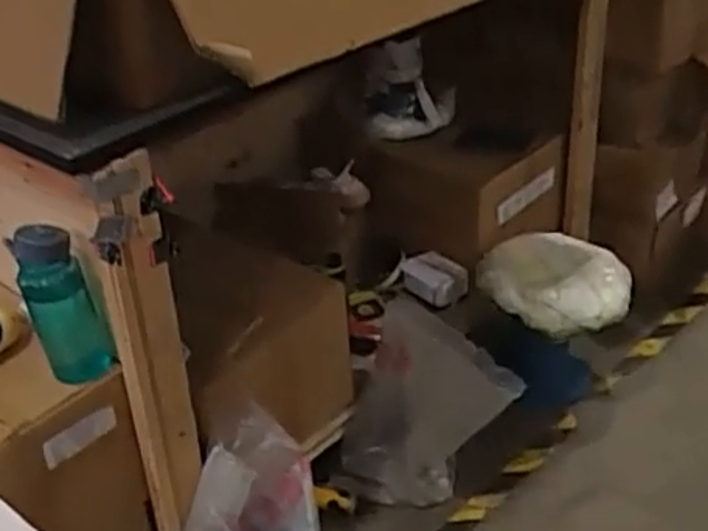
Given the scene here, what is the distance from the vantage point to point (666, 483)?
1788mm

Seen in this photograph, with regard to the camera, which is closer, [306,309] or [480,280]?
[306,309]

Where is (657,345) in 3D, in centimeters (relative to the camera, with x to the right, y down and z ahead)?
(73.0, 19.3, 222.3)

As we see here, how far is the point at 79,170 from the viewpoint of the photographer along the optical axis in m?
1.049

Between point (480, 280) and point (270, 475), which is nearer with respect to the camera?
point (270, 475)

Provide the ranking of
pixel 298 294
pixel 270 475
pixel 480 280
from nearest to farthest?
pixel 270 475
pixel 298 294
pixel 480 280

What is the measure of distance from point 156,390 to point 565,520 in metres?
0.981

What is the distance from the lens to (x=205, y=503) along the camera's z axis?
4.597ft

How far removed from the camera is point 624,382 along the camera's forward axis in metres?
2.094

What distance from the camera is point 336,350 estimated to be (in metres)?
1.727

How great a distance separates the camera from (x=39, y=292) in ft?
3.916

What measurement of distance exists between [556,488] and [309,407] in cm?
54.5

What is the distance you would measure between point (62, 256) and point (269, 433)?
45.2cm

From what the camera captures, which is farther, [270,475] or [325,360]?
[325,360]

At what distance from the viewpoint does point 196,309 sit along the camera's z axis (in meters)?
1.868

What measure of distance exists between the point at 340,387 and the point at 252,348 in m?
0.188

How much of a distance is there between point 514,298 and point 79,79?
1003mm

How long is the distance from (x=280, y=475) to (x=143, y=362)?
1.045 ft

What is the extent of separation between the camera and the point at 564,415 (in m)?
1.994

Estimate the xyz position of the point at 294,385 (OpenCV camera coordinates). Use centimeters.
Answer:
(-11.6, 23.4, 177.0)

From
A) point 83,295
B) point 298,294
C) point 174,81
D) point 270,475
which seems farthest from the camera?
point 298,294

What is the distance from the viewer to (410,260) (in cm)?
205.9

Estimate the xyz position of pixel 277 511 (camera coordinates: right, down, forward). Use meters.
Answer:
(-0.121, 0.389, 1.435)
